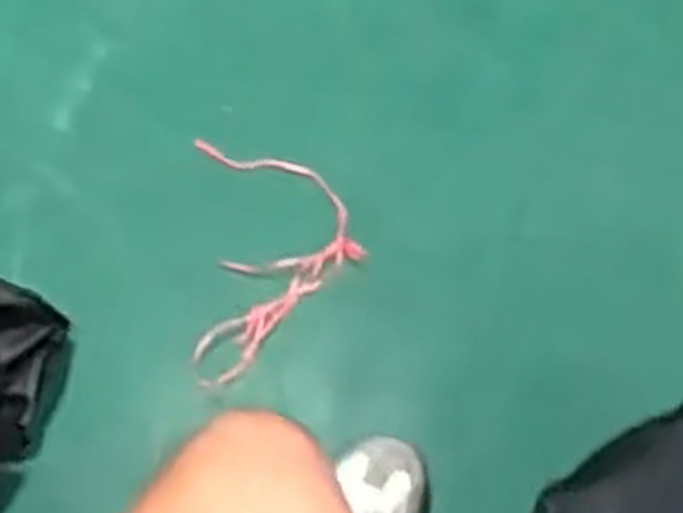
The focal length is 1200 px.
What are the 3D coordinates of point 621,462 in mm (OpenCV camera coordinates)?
(196, 143, 855)

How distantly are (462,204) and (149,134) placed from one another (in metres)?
0.35

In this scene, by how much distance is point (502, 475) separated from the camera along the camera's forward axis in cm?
110.0

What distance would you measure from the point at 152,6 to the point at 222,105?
0.565 ft

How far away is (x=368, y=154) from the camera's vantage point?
1280 mm

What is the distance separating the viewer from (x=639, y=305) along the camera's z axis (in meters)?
1.20

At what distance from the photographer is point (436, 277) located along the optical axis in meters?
1.21

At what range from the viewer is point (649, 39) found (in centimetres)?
131.8

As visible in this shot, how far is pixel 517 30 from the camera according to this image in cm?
135.7

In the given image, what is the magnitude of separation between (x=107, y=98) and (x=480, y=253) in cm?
45.2

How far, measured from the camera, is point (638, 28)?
133.0 centimetres

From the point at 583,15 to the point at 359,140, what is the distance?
0.30 metres

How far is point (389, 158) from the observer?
127.7 cm

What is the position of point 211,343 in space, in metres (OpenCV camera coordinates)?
(-0.126, 0.084, 1.170)

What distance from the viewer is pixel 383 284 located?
120.8 cm

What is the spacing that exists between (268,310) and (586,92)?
42.1 cm

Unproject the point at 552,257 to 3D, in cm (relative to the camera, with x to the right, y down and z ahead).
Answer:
(21.3, 0.0, 122.2)

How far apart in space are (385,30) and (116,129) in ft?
1.07
